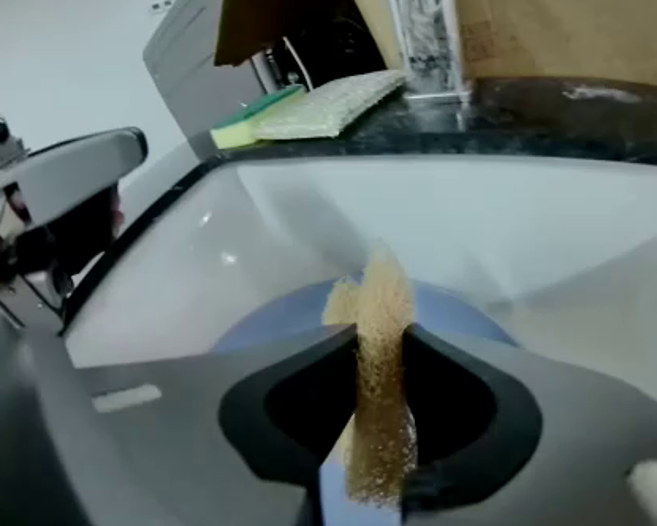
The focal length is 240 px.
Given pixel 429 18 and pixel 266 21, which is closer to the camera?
pixel 429 18

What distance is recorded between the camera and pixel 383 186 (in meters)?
0.15

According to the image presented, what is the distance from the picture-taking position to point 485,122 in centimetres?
8.8

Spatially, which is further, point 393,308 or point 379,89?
point 379,89

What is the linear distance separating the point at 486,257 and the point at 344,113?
0.14 metres

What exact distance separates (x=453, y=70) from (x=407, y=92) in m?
0.04

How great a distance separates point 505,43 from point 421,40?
8.1 centimetres

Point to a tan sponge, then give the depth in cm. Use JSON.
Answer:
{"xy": [379, 343], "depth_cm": 9.7}

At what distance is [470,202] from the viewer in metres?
0.12

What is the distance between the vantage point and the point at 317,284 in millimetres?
232

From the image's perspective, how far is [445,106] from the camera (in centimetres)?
11.2

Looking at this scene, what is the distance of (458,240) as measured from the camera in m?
0.15

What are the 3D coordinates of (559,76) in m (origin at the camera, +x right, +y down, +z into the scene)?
(0.167, -0.131, 0.086)

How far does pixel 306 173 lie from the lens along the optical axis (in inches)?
7.43

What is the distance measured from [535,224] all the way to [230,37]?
38.5 centimetres

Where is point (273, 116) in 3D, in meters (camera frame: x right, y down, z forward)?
(-0.051, -0.116, 0.174)

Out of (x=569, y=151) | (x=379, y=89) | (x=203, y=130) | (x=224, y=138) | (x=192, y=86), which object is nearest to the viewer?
(x=569, y=151)

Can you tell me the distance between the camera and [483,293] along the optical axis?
0.546 feet
